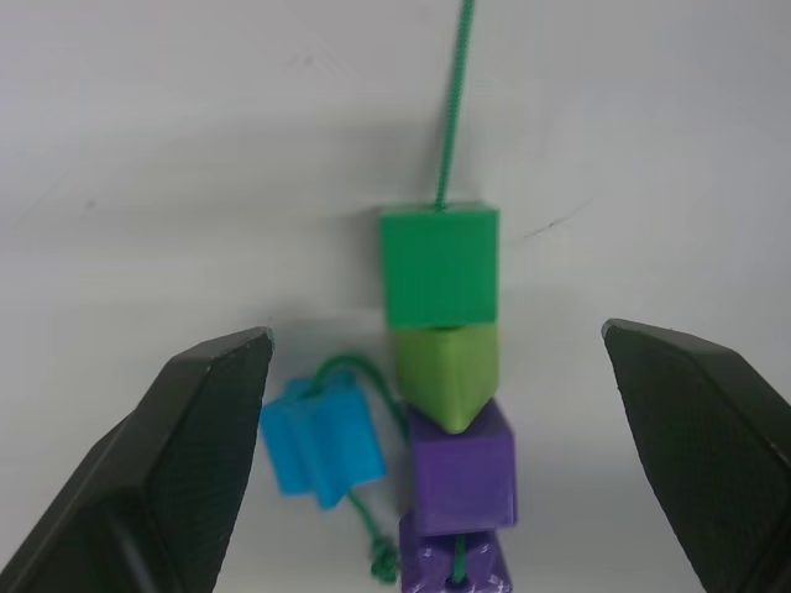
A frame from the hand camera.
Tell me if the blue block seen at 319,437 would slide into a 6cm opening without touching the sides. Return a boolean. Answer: true
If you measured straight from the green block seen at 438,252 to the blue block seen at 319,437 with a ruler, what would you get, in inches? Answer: Roughly 2.4in.
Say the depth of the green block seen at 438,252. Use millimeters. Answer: Roughly 114mm.
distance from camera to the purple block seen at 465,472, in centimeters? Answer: That's 13.2cm.
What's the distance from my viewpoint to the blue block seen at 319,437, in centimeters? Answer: The camera is 13.2cm from the blue block seen at 319,437.
